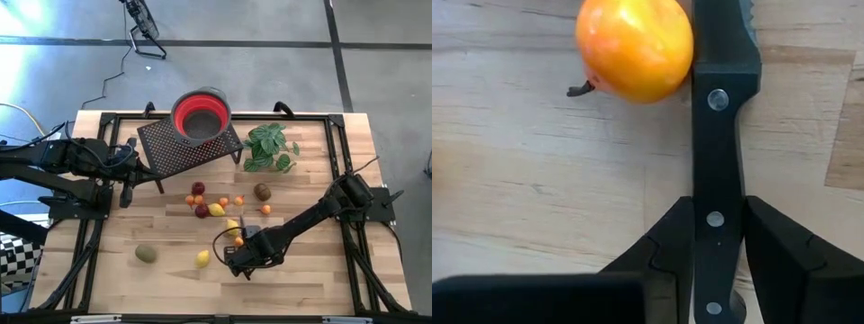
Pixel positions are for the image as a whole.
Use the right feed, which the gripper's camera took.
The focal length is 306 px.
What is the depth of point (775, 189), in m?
0.105
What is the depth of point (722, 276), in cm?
10.6
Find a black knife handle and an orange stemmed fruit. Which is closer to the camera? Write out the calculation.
Black knife handle: at (722, 127), depth ~ 8.9 cm
Orange stemmed fruit: at (635, 42), depth ~ 6.9 cm
Comparison: 6.9 < 8.9
Answer: orange stemmed fruit
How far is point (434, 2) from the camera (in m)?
0.101
